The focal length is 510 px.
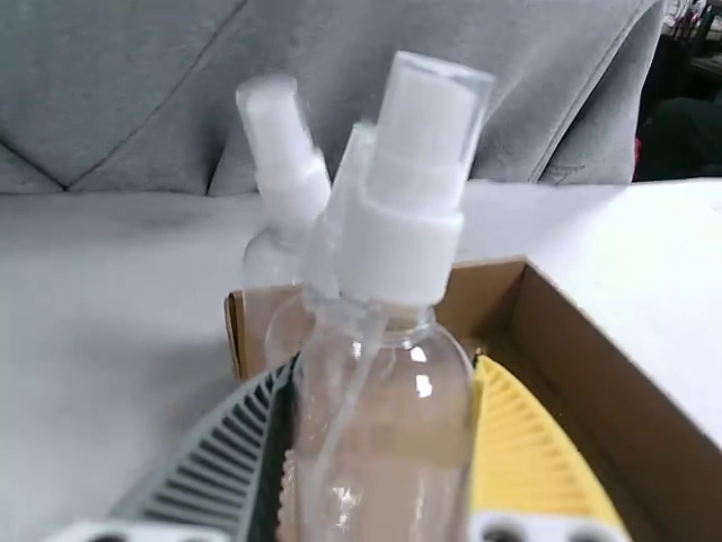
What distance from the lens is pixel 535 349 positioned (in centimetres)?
27.2

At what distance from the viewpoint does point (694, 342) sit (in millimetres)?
319

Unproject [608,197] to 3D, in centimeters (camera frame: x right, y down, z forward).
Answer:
(22.8, -6.9, 47.4)

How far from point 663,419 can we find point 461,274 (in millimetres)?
106

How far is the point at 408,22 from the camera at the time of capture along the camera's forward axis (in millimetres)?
261

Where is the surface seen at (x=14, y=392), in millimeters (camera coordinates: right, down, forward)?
(-164, 56, 239)

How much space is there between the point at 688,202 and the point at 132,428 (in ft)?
1.654

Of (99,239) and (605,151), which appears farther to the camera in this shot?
(605,151)

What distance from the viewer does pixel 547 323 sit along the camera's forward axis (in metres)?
0.261

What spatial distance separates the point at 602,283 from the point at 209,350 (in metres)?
0.268

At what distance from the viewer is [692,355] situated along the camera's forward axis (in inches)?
12.14

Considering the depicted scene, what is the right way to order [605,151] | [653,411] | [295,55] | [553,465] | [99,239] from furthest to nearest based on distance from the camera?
[605,151]
[99,239]
[295,55]
[653,411]
[553,465]

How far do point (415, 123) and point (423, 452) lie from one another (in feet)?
0.210

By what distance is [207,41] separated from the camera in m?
0.240

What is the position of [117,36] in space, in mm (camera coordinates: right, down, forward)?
(-109, -105, 228)

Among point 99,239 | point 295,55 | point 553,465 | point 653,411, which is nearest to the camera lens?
point 553,465

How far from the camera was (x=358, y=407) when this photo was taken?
0.341 feet

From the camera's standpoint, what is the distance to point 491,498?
8.5 cm

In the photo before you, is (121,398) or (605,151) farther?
(605,151)

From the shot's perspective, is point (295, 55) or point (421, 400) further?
point (295, 55)

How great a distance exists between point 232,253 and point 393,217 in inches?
10.48

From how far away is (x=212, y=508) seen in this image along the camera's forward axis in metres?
0.081

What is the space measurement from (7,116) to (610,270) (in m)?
0.392
